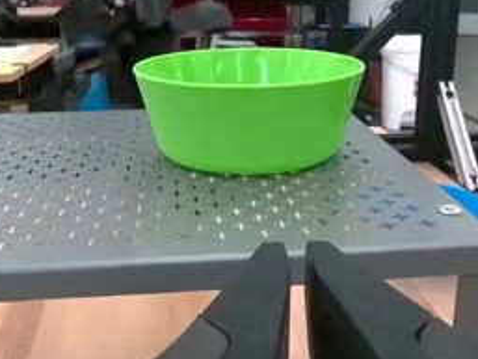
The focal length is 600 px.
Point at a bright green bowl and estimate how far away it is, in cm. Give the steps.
Position in the image: (246, 105)
Edges: (149, 111), (348, 111)
Apparent span = 348 - 149 = 199 px
Real span ≈ 9.5 cm
Depth = focal length * real span / apparent span = 600 * 9.5 / 199 = 28.6 cm
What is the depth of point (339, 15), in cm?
350.2
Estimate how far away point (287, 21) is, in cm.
389.7
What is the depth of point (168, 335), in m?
0.432
